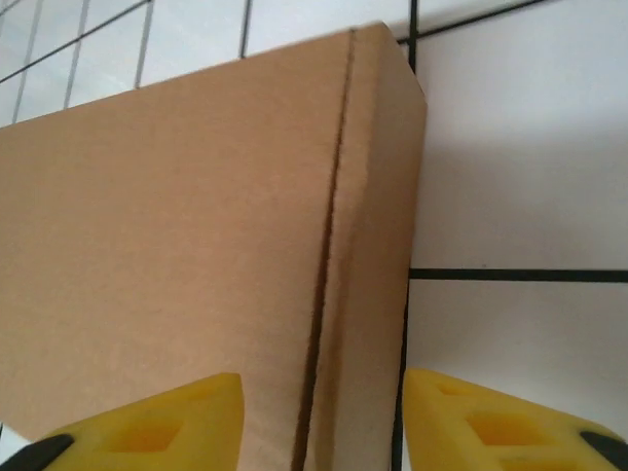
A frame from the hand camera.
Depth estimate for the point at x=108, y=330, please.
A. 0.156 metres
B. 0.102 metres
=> A. 0.156 metres
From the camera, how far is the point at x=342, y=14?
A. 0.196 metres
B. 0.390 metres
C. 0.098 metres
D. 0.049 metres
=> A. 0.196 metres
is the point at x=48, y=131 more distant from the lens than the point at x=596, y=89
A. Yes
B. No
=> A. Yes
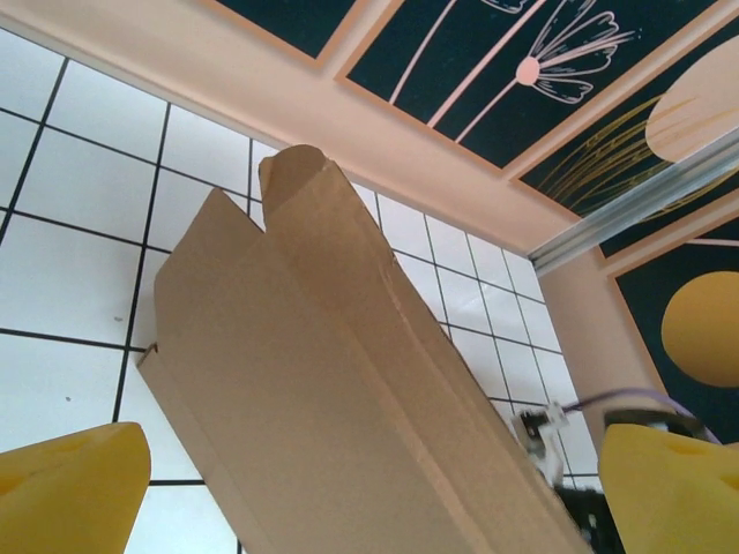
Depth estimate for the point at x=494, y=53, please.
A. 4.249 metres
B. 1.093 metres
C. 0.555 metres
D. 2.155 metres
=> C. 0.555 metres
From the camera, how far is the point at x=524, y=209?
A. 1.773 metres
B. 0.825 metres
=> B. 0.825 metres
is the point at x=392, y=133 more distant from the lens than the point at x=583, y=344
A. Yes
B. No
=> B. No
